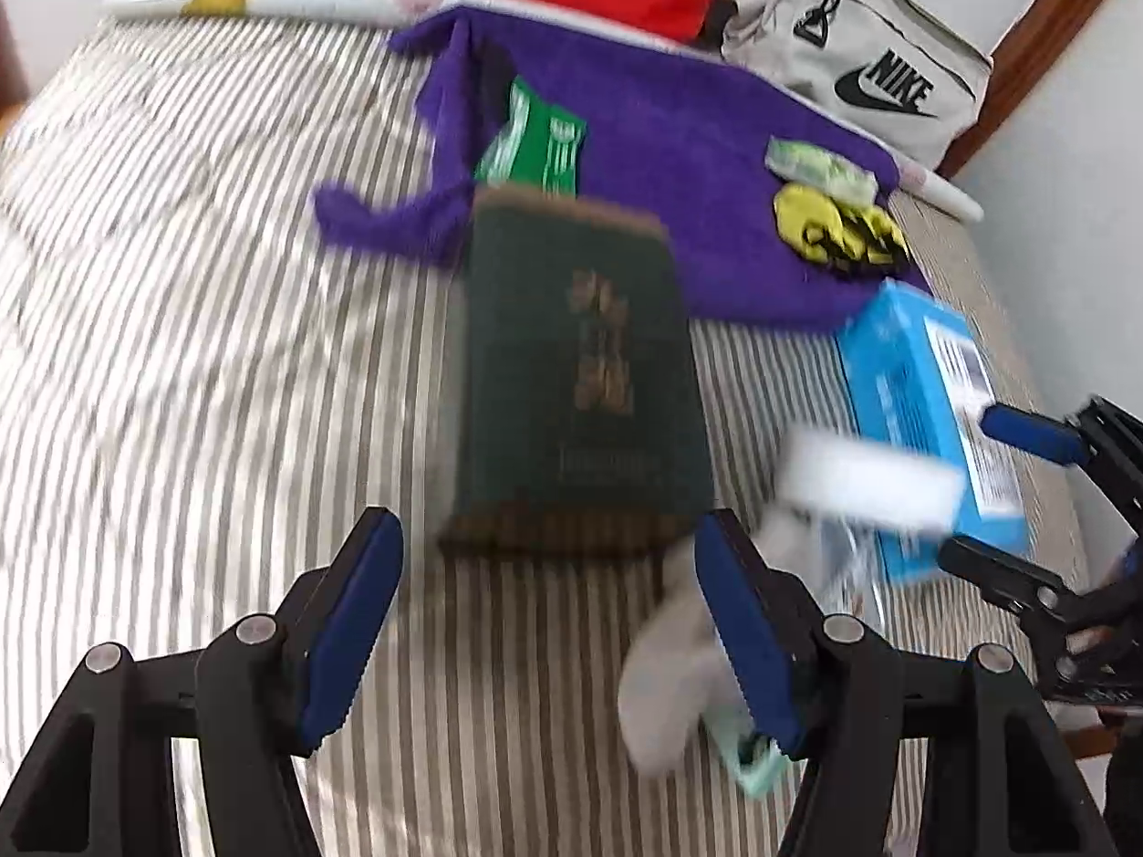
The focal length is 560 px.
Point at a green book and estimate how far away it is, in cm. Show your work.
Location: (572, 371)
Edges: (459, 367), (698, 385)
Apparent span = sqrt((698 - 459)^2 + (385 - 367)^2) = 240 px
Real span ≈ 7.5 cm
Distance = focal length * real span / apparent span = 560 * 7.5 / 240 = 17.5 cm
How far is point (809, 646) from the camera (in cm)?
7.0
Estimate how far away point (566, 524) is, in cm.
15.2
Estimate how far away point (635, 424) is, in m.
0.16
